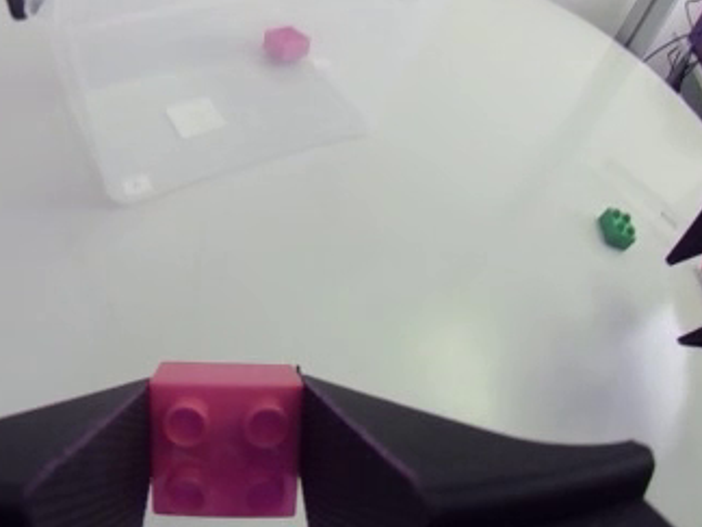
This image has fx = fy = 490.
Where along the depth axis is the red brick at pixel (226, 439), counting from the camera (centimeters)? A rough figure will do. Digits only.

9

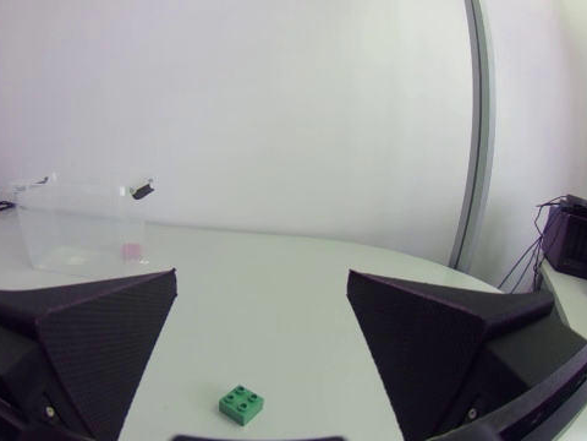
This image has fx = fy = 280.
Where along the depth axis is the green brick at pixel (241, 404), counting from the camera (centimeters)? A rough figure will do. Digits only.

22

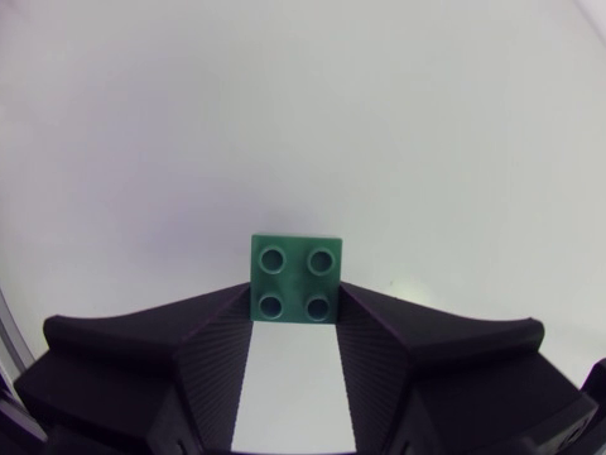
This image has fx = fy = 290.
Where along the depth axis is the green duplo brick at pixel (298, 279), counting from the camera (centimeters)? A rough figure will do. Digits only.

10

